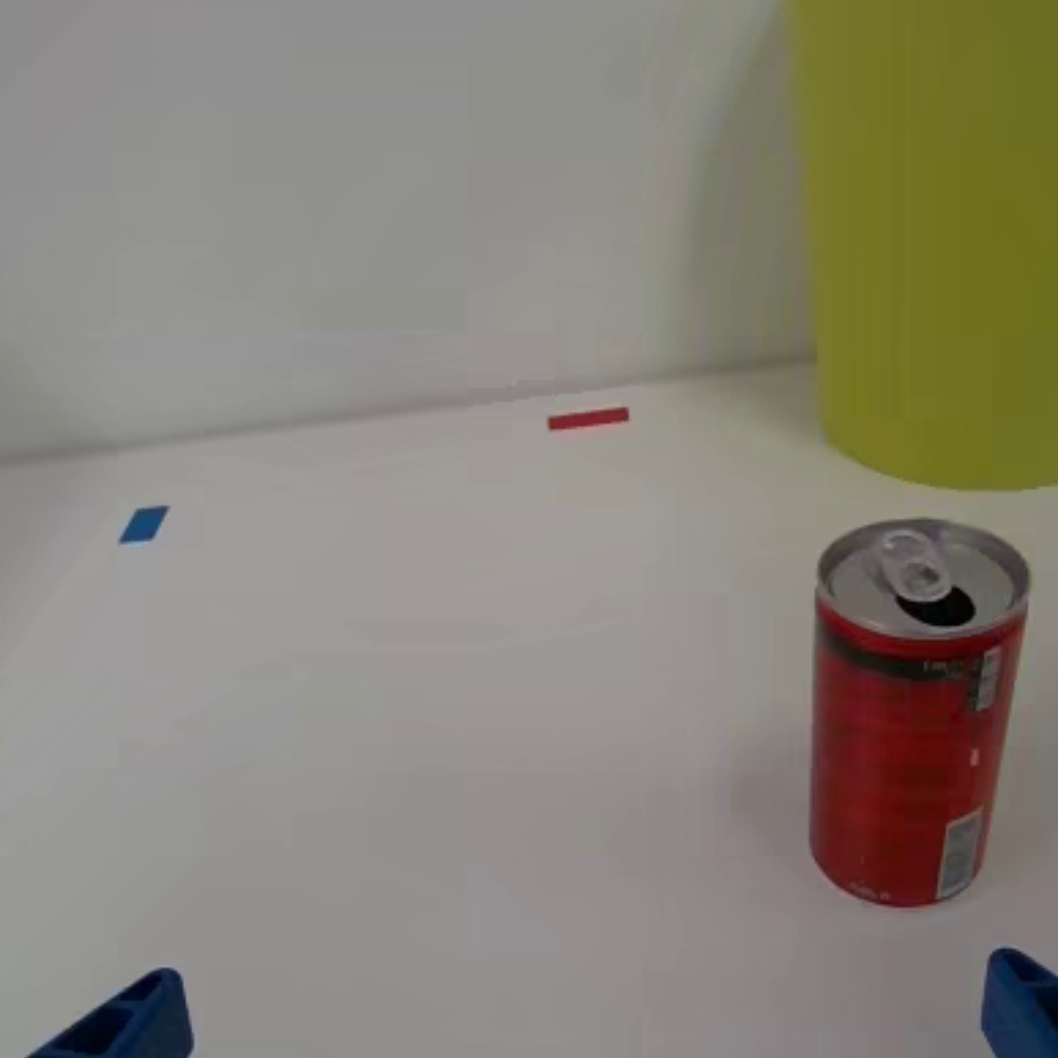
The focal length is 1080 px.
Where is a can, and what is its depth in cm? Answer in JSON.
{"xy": [922, 717], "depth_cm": 26.6}
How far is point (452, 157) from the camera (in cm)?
55.1
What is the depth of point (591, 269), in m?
0.589
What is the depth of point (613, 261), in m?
0.588
